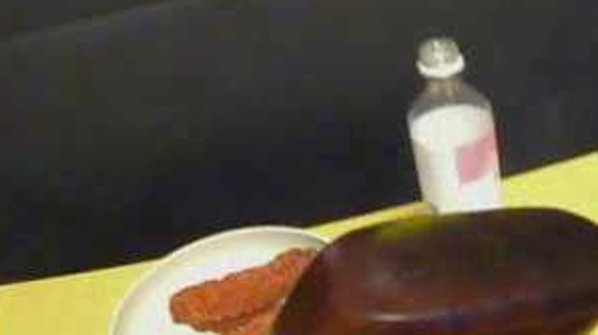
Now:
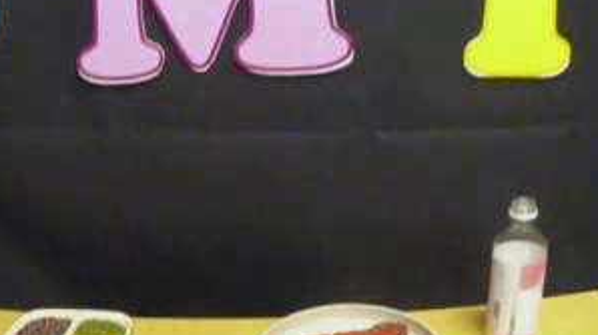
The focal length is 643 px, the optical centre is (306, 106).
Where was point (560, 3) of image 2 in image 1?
out of view
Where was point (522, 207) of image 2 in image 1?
[438, 57]
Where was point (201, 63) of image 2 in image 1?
out of view
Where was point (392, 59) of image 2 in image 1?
out of view
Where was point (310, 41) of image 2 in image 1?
out of view
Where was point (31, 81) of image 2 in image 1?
out of view
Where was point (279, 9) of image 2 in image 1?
out of view
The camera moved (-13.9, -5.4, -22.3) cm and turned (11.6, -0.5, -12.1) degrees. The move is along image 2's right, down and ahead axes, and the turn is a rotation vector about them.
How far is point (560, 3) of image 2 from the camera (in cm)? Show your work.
Same point in image 1: out of view, so can't triangulate
Depth by eye ≈ 85.3 cm
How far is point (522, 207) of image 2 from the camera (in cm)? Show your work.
Same point in image 1: (438, 57)
Lens distortion: too large to triangulate
Depth by eye ≈ 64.9 cm
